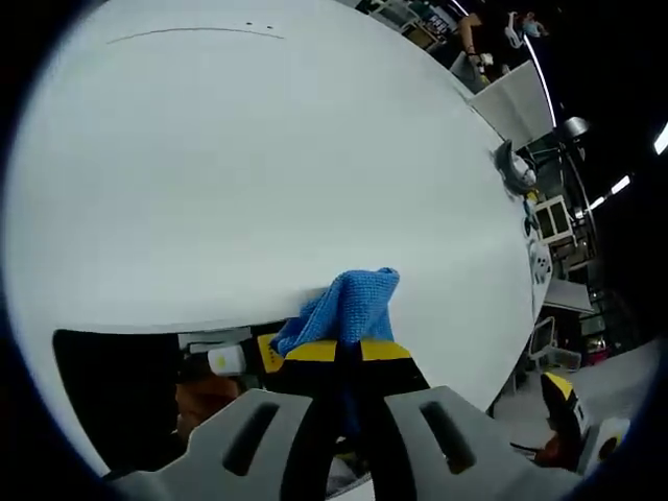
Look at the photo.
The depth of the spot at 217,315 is 10.4 centimeters.
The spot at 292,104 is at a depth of 17.4 centimeters.
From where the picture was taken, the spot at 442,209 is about 24.8 centimeters away.
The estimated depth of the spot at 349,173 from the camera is 18.3 centimeters.
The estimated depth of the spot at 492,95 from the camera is 58.2 centimeters.
